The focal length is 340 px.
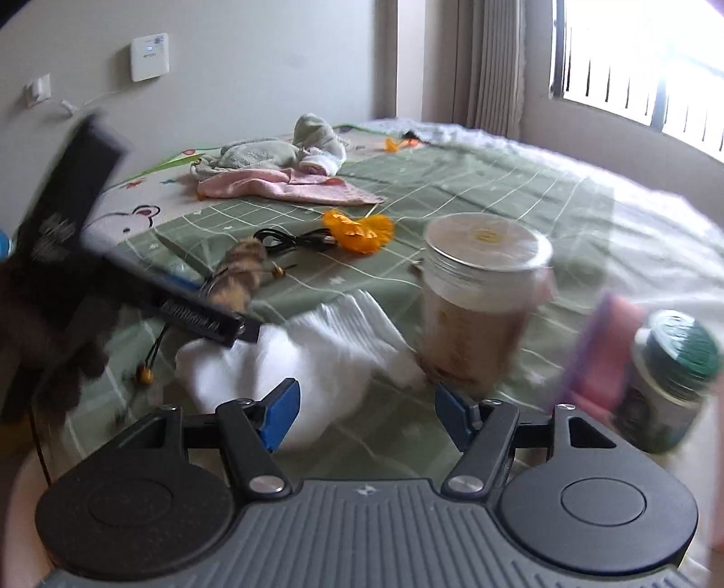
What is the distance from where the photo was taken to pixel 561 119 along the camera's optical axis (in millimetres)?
1546

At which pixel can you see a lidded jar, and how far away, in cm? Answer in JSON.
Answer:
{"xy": [480, 294], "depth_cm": 17.0}

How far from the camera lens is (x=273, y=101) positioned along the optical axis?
1.15 m

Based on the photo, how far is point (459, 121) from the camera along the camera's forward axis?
1.95 metres

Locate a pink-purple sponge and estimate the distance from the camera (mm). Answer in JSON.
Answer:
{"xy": [602, 353], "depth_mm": 156}

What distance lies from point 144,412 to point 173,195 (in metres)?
0.50

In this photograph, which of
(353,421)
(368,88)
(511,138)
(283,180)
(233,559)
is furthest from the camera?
(511,138)

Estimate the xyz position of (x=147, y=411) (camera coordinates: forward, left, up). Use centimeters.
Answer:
(18.6, 14.8, -7.2)

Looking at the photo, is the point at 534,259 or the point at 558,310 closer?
the point at 534,259

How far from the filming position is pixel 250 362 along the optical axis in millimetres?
205

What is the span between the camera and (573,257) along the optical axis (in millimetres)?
341

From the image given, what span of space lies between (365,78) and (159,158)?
3.377ft

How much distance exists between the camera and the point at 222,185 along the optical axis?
0.52m

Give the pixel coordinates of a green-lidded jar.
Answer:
[674,380]

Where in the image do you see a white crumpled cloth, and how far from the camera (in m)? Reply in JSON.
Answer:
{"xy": [317, 353], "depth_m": 0.221}

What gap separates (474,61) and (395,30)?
2.229 feet

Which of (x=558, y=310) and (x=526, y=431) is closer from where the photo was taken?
(x=526, y=431)

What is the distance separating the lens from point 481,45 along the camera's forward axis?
5.080 ft

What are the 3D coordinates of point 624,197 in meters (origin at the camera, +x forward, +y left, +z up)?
(0.640, -0.653, 0.276)

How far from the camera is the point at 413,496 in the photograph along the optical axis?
53 millimetres

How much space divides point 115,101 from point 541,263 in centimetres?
124.8
